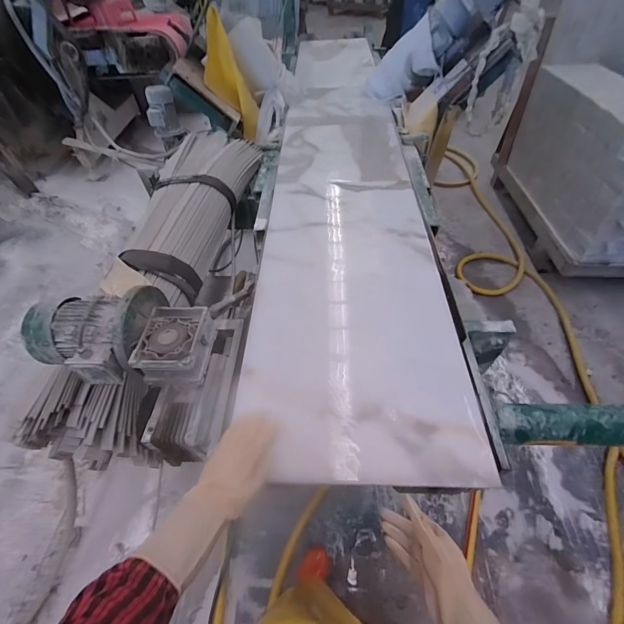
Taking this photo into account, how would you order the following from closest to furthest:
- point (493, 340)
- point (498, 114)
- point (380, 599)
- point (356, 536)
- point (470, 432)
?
point (470, 432) < point (493, 340) < point (380, 599) < point (356, 536) < point (498, 114)

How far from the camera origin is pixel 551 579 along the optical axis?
3.403 ft

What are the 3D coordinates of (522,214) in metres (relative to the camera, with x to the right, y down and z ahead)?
(1.287, -0.596, 1.972)

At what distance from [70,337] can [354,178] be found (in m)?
0.913

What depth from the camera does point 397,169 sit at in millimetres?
1108

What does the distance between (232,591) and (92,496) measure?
2.057 ft

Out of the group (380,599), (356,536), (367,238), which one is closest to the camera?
(367,238)

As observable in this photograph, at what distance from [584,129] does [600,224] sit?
0.457 metres

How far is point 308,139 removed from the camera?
50.74 inches

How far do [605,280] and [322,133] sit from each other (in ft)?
5.299

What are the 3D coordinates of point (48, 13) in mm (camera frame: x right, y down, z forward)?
(-1543, -1749, 1885)

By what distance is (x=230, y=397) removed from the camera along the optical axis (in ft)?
2.218

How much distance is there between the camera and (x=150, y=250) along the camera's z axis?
3.169ft

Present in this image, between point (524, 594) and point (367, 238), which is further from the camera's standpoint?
point (524, 594)

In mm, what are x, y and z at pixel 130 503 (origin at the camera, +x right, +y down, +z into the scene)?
(-707, 746, 1257)

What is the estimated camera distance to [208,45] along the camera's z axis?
4.159 feet

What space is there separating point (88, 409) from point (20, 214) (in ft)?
7.136

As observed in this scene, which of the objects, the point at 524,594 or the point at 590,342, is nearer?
the point at 524,594

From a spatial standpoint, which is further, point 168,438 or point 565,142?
point 565,142

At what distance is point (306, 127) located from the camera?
1.328 meters

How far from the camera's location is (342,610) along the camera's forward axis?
0.854 metres

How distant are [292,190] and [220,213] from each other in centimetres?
28.3

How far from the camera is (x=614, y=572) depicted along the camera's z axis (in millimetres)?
1004
